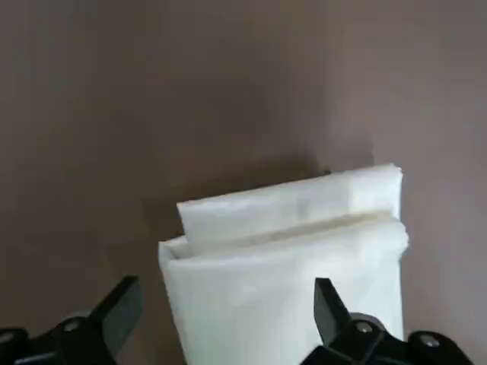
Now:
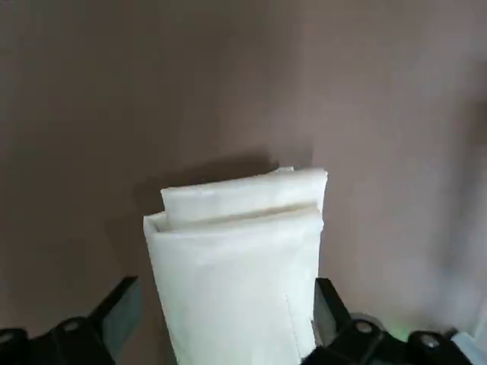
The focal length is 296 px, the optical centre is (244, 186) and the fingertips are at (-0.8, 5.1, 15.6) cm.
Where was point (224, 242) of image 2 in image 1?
[266, 271]
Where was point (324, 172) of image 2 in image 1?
[396, 168]
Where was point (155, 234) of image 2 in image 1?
[173, 263]
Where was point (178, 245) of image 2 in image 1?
[204, 275]
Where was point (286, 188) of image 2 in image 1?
[347, 192]
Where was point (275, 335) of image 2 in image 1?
out of view
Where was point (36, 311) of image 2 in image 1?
out of view
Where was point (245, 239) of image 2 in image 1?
[295, 264]
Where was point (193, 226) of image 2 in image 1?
[224, 250]
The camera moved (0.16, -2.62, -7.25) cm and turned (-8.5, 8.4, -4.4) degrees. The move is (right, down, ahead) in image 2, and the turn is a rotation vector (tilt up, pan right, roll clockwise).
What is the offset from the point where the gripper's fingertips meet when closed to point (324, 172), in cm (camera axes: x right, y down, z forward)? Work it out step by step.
Same point in image 1: (396, 168)
Lens distortion: small
With the camera's turn undone = (396, 168) rotated by (8.5, -8.4, 4.4) degrees = (349, 135)
Disparity in y = 135 - 172 = -37 px
Pixels from centre = 135 - 186 = -51 px
Depth = (focal length × move down - pixels from centre × move ahead) / disparity = (296 × (-2.62) - (-51) × (-7.25)) / (-37) = (-775.52 - 369.75) / (-37) = -1145.27 / (-37) = 31.0 cm
Right of the camera = (x - centre x) × depth / focal length = (324 - 244) × 31.0 / 296 = 8.4 cm
Down from the camera = (y - centre y) × depth / focal length = (172 - 186) × 31.0 / 296 = -1.5 cm
From the fingertips = (right, down, depth) - fingertips = (8.4, -1.5, 31.0) - (-0.8, 5.1, 15.6) = (9.2, -6.6, 15.4) cm
Between the fingers? no
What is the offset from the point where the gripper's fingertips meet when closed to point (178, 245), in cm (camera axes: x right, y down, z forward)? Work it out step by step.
Same point in image 1: (204, 275)
Lens distortion: small
With the camera's turn undone = (204, 275) rotated by (8.5, -8.4, 4.4) degrees = (155, 226)
Disparity in x = 155 - 178 = -23 px
Pixels from centre = 155 - 244 = -89 px
Depth = (focal length × move right - pixels from centre × move ahead) / disparity = (296 × 0.16 - (-89) × (-7.25)) / (-23) = (47.36 - 645.25) / (-23) = -597.89 / (-23) = 26.0 cm
Right of the camera = (x - centre x) × depth / focal length = (178 - 244) × 26.0 / 296 = -5.8 cm
Down from the camera = (y - centre y) × depth / focal length = (245 - 186) × 26.0 / 296 = 5.2 cm
From the fingertips = (right, down, depth) - fingertips = (-5.8, 5.2, 26.0) - (-0.8, 5.1, 15.6) = (-5.0, 0.1, 10.4) cm
Between the fingers? no
